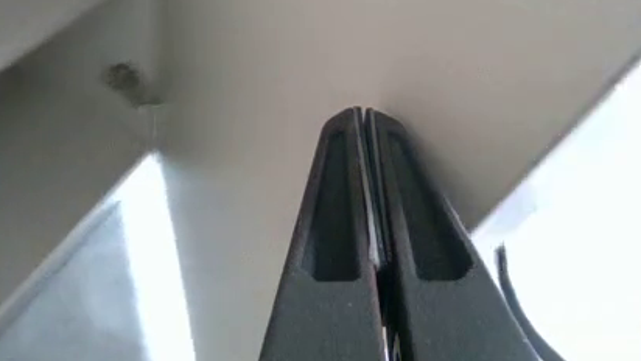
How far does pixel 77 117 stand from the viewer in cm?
61.9

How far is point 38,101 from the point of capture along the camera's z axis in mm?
611

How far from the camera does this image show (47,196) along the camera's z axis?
55.9cm

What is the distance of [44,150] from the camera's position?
0.584m

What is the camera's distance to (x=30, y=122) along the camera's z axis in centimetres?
59.5

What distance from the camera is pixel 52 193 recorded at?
0.563 m

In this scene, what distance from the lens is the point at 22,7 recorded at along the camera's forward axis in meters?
0.356

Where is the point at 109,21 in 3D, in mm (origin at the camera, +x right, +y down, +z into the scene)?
(-213, -161, 506)

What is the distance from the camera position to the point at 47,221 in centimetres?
54.6

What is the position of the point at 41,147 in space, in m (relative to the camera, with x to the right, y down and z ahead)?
(-0.321, -0.039, 0.585)

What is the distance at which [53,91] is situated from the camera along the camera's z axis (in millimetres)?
623
